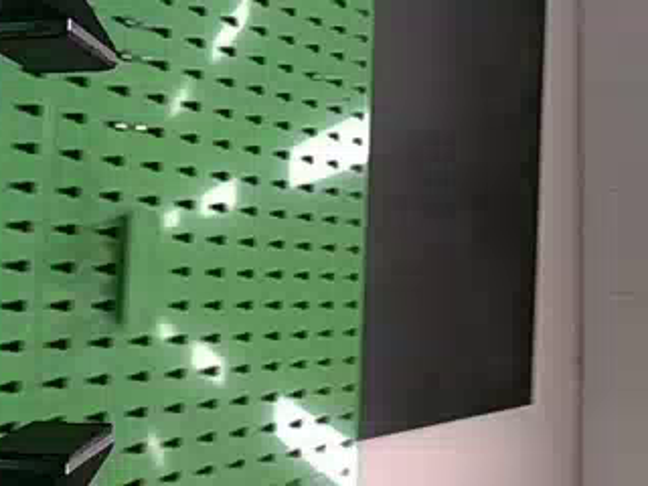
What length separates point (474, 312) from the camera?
1037 mm

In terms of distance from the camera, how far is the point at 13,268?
554 millimetres

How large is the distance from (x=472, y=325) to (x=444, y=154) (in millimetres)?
407

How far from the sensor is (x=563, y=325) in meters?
1.247

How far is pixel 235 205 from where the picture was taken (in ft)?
2.254

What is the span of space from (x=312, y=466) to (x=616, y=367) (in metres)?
0.958

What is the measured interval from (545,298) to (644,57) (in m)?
0.724

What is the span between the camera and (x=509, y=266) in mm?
1097

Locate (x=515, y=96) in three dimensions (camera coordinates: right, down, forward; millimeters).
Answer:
(495, -380, 1115)

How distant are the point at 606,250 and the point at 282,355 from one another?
40.97 inches

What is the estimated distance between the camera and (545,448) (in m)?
1.183

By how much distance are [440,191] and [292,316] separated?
0.474 meters

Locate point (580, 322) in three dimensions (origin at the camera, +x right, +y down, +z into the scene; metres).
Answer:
(0.772, 0.242, 1.286)

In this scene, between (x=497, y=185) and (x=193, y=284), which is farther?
(x=497, y=185)

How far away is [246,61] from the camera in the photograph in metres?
0.703

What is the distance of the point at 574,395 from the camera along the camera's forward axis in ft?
4.138

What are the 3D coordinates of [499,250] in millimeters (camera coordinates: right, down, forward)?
(437, 18, 1079)

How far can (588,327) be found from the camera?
4.159ft

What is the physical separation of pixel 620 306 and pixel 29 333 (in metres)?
1.366

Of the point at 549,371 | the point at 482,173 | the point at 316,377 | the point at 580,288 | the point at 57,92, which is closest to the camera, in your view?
the point at 57,92

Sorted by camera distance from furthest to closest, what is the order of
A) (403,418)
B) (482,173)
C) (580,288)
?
(580,288)
(482,173)
(403,418)

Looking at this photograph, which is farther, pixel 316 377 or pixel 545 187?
pixel 545 187

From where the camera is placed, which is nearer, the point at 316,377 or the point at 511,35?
the point at 316,377
